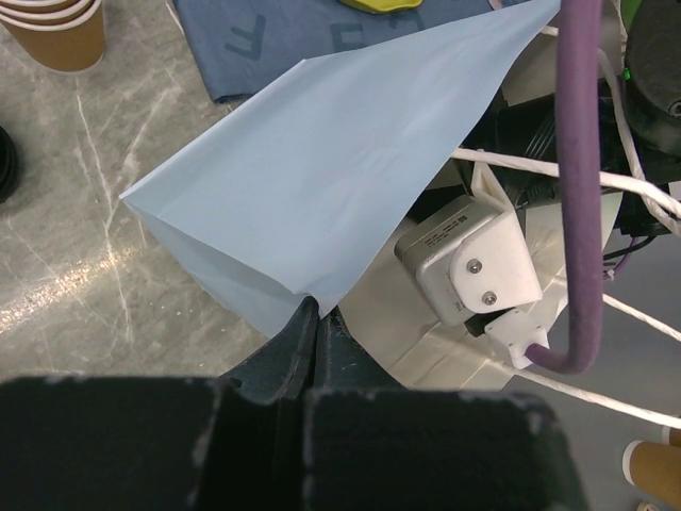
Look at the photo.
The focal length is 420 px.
Question: Tell me the distance between the surface at [127, 297] and the counter @ [64, 234]. (in cm)
Answer: ~7.7 cm

Question: Is the counter @ [64, 234] nearer the camera than the surface at [579, 17], or is it the reverse?
Answer: the surface at [579, 17]

Question: What's the depth to the surface at [344, 363], in cm?
Answer: ~8.7 cm

Question: Pick the farther one: the surface at [564, 49] or the surface at [234, 89].
Answer: the surface at [234, 89]

Question: Distance of the surface at [130, 61] from the lens, in cm?
Answer: ~40.0 cm

